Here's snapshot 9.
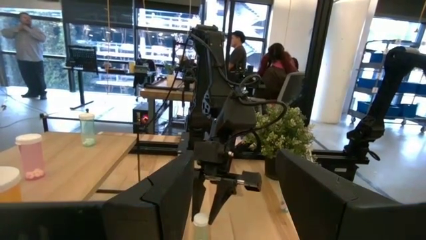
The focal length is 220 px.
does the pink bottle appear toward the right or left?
left
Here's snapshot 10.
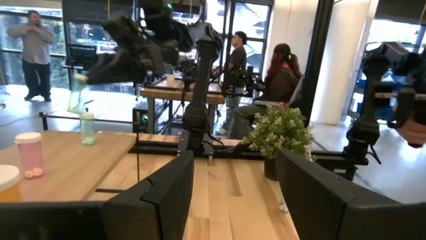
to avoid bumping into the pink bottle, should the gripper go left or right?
right
